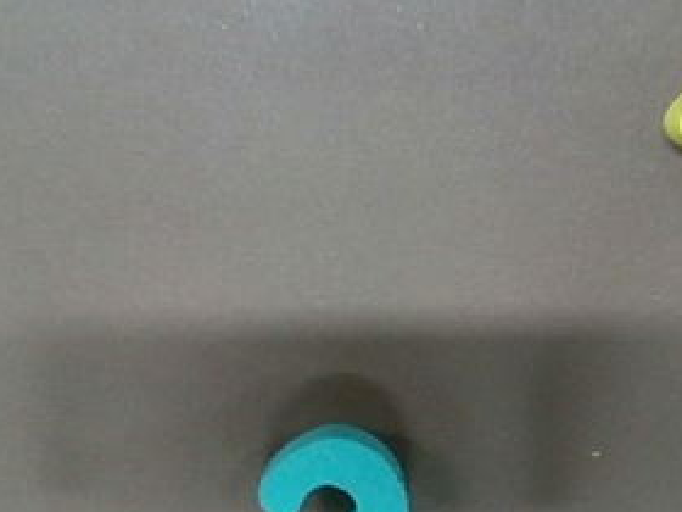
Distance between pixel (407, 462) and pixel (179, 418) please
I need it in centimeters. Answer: roughly 3.9 cm
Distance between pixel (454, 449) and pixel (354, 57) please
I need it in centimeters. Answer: roughly 6.7 cm
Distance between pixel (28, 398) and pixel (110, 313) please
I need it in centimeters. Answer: roughly 2.1 cm
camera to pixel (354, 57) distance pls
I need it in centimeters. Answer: roughly 15.1 cm
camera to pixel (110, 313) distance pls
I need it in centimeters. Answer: roughly 15.8 cm
